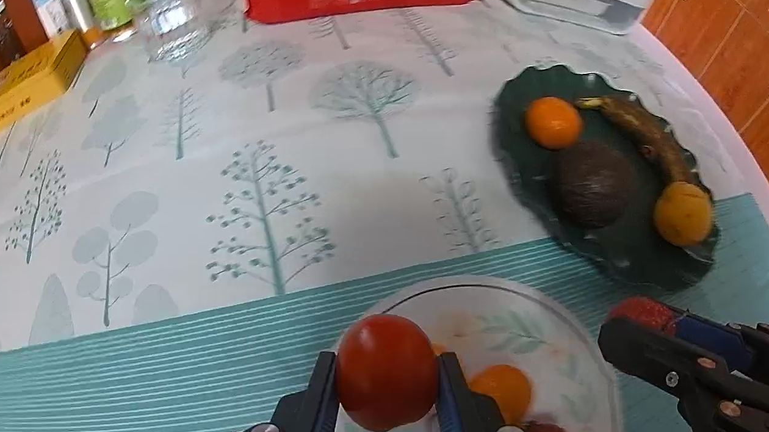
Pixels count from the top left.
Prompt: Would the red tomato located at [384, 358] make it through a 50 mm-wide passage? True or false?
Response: True

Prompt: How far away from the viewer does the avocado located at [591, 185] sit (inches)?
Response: That's 8.3 in.

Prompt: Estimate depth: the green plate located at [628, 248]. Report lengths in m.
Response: Maybe 0.247 m.

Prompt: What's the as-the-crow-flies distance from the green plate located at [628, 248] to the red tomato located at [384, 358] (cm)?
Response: I get 24.2 cm.

